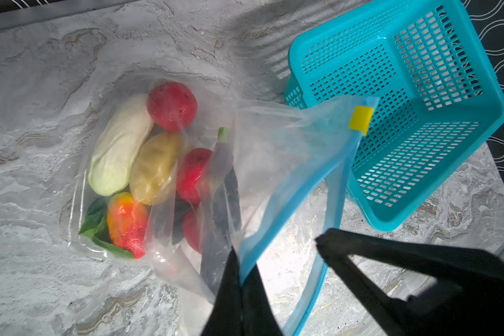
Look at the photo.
- Depth to the food at (120, 140), please.
A: 6 inches
B: 3 inches
C: 4 inches
D: 9 inches
- D
- How wide must the gripper open to fit around the red round toy fruit at (172, 105) (inches)? A rough figure will do.
- 2 inches.
- From this vantage point, how far off is the red round toy fruit at (172, 105)?
A: 10 inches
B: 14 inches
- A
- how far the red round toy fruit at (172, 105) from the food at (120, 140)
A: 4 inches
B: 3 inches
- B
